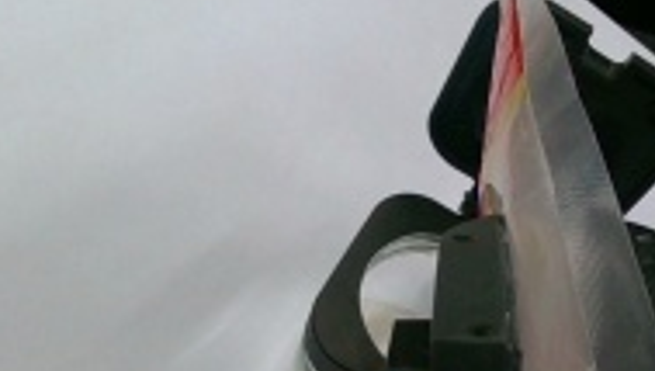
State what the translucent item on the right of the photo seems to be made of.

It seems to be made of thin, flexible plastic.

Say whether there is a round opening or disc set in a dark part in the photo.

Yes, a dark part has a round, pale opening or disc in it.

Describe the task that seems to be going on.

The gripper seems to be holding or handling a translucent bag or packet.

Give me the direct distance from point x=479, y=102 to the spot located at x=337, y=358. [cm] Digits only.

9.2

